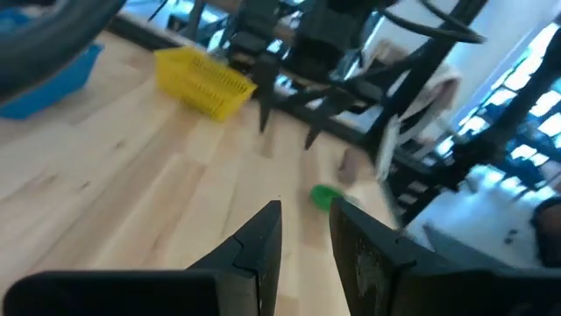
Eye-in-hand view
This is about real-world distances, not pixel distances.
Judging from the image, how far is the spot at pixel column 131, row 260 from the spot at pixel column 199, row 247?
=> About 6.0 cm.
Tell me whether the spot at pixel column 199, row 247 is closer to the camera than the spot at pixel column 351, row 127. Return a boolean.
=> true
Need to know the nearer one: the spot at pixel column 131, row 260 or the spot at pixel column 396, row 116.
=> It looks like the spot at pixel column 131, row 260 is nearer.
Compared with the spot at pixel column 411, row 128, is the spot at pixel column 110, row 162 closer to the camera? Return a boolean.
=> true
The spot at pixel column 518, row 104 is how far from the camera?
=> 59.7 cm.
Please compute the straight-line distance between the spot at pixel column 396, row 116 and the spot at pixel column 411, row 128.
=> 154.8 cm or so.
